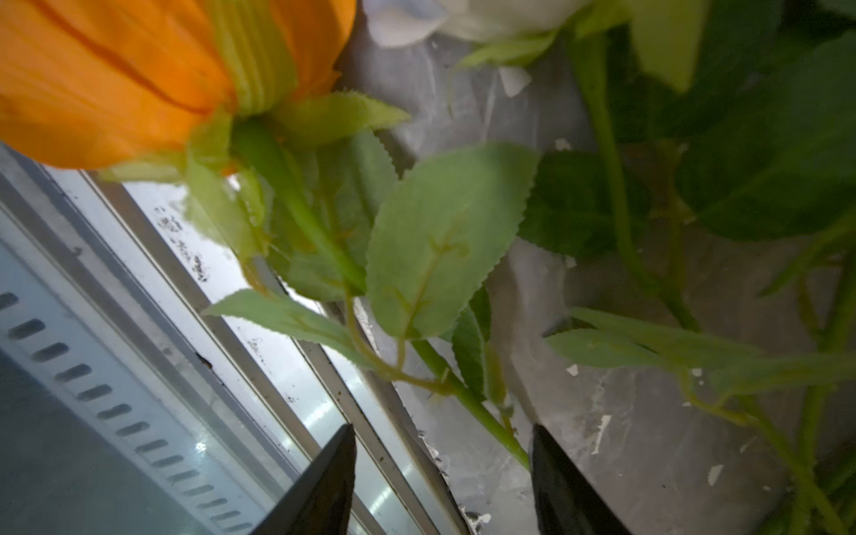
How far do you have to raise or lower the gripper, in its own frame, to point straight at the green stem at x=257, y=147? 3.2 in up
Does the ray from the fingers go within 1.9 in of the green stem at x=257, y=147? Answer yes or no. No
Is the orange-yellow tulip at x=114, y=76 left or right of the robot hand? Left
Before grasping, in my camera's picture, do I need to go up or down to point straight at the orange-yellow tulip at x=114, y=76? Up
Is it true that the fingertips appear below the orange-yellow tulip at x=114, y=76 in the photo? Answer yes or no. Yes
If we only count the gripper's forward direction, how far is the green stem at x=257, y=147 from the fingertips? 0.4 in
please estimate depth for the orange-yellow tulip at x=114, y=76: 2.2 in
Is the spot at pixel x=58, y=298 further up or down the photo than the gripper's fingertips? Up
